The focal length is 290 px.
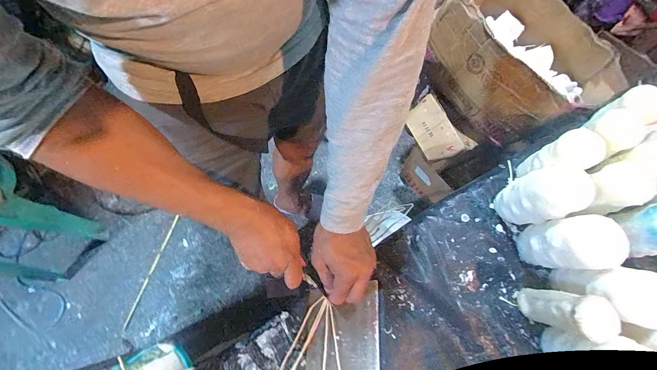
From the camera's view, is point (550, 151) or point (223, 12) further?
point (550, 151)

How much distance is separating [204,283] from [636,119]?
3.912ft

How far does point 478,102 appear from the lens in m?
0.665

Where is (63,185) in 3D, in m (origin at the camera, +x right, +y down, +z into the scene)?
(-1.085, 0.001, 1.201)

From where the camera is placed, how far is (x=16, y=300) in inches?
41.64

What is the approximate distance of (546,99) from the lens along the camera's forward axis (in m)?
0.576

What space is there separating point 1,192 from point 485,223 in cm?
118.5

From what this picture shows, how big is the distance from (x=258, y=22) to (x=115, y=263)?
1186 millimetres

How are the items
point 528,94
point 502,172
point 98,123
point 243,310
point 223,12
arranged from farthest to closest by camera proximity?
point 243,310 → point 528,94 → point 502,172 → point 98,123 → point 223,12

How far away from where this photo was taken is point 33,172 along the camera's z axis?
3.783 feet

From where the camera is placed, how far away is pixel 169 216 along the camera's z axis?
1153 mm

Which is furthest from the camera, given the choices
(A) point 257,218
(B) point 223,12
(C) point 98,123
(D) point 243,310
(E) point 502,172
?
(D) point 243,310

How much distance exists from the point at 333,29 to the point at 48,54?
25.1 cm

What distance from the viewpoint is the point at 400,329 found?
16.08 inches

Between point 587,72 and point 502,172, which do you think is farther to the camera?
point 587,72

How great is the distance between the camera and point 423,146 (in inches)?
30.99

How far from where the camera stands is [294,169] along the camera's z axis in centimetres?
86.9

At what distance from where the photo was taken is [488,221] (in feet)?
1.478

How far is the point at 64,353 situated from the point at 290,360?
109.4 centimetres

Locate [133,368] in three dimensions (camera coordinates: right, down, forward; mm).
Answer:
(-259, 244, 390)

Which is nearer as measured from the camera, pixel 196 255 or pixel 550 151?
pixel 550 151

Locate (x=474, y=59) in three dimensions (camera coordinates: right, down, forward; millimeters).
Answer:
(309, -266, 620)

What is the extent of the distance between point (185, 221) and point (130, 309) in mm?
352
